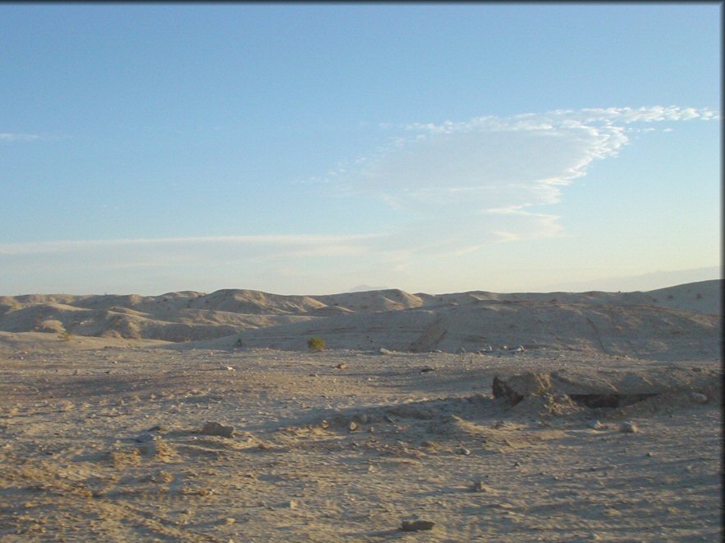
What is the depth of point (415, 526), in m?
6.078
